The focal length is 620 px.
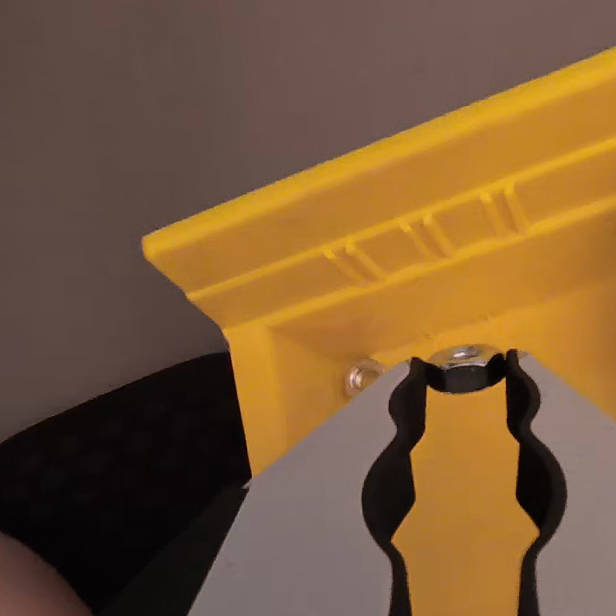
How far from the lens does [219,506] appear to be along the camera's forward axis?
9.4cm

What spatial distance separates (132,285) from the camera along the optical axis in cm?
32.4

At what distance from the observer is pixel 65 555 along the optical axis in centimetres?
27.6

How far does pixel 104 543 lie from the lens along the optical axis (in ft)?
0.88

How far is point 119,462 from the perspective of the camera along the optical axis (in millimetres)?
275

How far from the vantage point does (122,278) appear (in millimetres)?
328

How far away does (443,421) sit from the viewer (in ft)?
0.75
